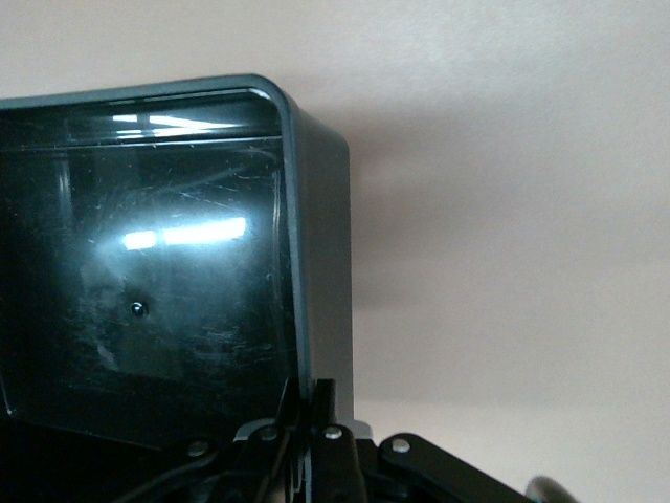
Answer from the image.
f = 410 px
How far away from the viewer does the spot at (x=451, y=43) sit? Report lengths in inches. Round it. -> about 9 in
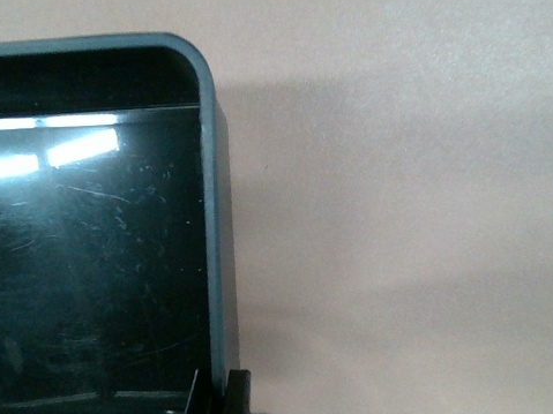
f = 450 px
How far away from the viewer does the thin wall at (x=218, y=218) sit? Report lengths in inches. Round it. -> about 5 in
